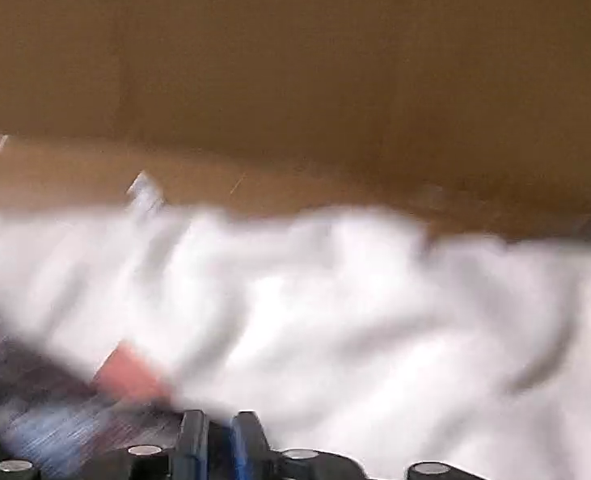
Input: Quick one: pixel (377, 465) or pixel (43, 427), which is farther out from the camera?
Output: Pixel (377, 465)
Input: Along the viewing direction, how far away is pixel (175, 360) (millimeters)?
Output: 185 mm
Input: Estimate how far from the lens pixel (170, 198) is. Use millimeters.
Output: 255 mm
